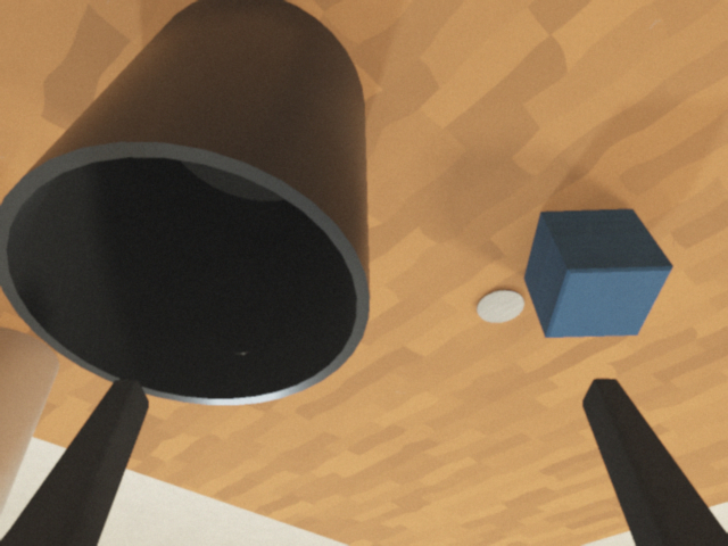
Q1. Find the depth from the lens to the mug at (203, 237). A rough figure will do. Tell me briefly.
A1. Estimated at 19 centimetres.

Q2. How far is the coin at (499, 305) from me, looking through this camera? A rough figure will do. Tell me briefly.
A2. 26 centimetres or so.

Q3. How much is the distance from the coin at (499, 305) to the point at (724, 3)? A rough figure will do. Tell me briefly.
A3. Just about 15 centimetres.

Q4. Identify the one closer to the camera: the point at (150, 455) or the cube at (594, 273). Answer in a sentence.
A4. That's the cube at (594, 273).

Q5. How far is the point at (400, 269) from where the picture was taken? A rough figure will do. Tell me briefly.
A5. Around 25 centimetres.

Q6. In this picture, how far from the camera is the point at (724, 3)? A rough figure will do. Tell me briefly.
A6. 17 centimetres from the camera.

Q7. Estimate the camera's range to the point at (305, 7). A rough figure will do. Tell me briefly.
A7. Depth: 17 centimetres.

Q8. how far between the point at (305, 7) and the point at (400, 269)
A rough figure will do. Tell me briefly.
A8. Roughly 12 centimetres in a straight line.

